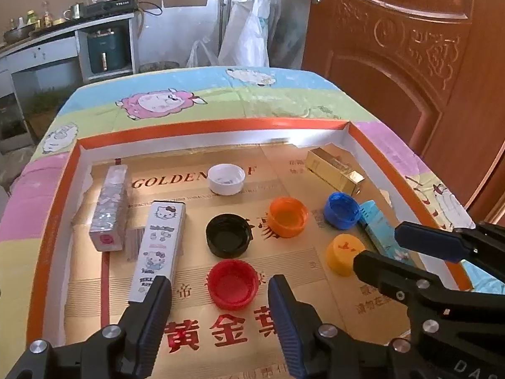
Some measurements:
If the photo were mistakenly rotated 180 degrees and then flipped top-to-bottom, which side of centre would the glittery box at column 110, row 207 be on, right or left?

Right.

Does the left side of the frame lie nearer to the teal box at column 377, row 224 than the right side does?

No.

